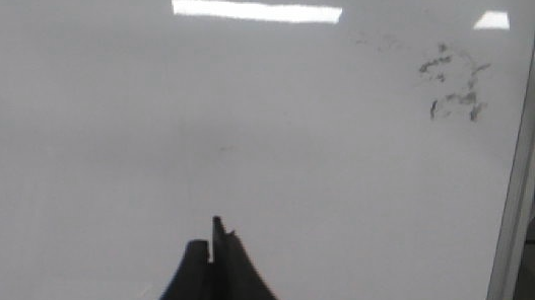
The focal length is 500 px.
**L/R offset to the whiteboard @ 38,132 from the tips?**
Left 135 millimeters

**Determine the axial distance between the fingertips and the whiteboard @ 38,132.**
264 millimeters

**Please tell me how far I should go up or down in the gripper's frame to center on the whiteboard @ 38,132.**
Down 58 millimeters

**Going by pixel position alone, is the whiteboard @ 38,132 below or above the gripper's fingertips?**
Above

